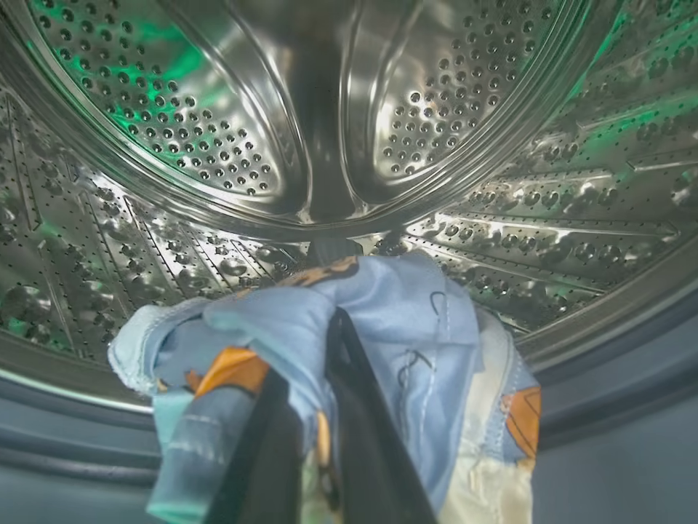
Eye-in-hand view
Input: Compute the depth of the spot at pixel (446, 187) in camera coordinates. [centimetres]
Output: Looking through the camera, the spot at pixel (446, 187) is about 36 centimetres away.
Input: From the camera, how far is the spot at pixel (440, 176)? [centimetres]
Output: Measured from the camera, the spot at pixel (440, 176) is 36 centimetres away.
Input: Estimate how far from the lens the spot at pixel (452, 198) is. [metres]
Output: From the viewpoint of this photo, the spot at pixel (452, 198) is 0.36 metres away.
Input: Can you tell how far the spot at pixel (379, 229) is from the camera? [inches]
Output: The range from the camera to the spot at pixel (379, 229) is 15 inches.
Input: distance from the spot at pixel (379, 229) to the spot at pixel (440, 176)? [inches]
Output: The spot at pixel (440, 176) lies at a distance from the spot at pixel (379, 229) of about 3 inches.
